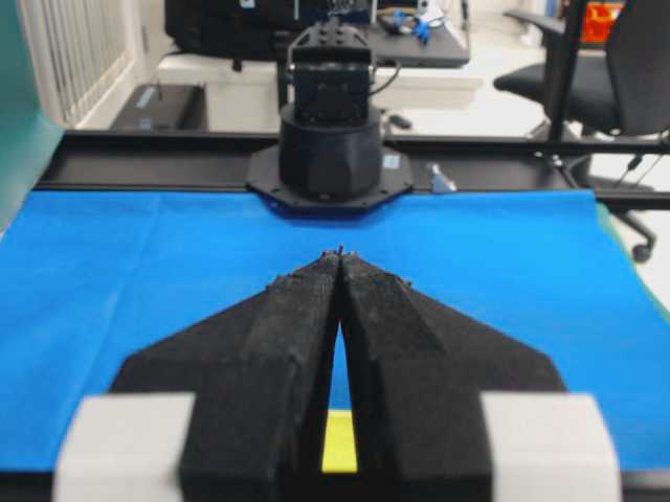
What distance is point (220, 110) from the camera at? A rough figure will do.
2269 millimeters.

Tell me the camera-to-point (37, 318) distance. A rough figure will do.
614 millimeters.

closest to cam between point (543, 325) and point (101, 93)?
Point (543, 325).

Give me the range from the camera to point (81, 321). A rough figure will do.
611 millimeters.

